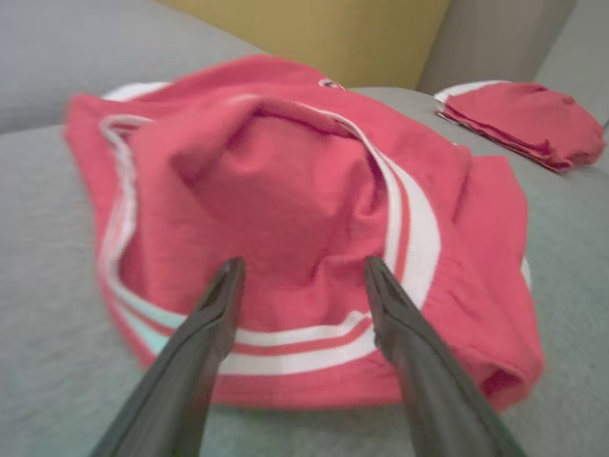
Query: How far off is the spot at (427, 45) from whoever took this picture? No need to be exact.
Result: approx. 74 cm
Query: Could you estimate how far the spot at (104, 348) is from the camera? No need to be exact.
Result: approx. 10 cm
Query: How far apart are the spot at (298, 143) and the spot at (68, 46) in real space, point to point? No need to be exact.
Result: approx. 44 cm
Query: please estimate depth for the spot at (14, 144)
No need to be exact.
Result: approx. 17 cm
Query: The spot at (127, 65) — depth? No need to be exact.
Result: approx. 40 cm
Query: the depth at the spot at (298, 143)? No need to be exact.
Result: approx. 12 cm
